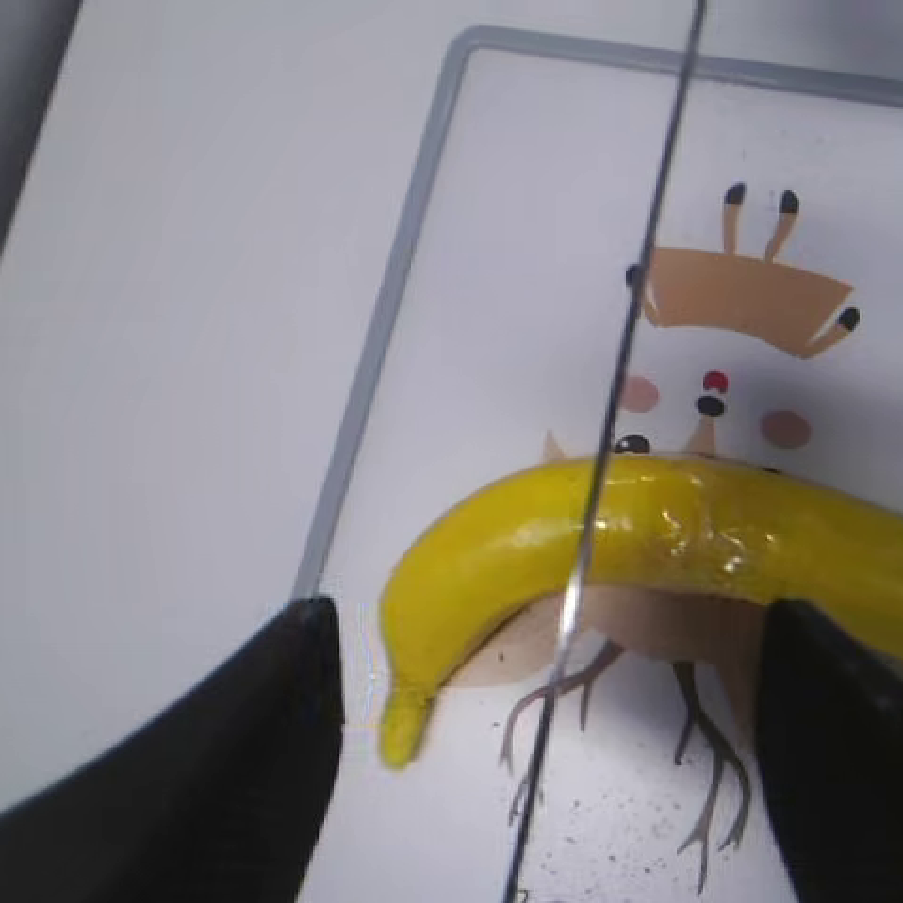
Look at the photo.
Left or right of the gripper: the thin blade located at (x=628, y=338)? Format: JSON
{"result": "right"}
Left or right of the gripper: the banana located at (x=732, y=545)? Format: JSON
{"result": "right"}
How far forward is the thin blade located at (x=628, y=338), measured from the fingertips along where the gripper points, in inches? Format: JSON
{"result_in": 6.8}
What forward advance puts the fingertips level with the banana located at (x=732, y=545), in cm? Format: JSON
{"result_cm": 10.9}
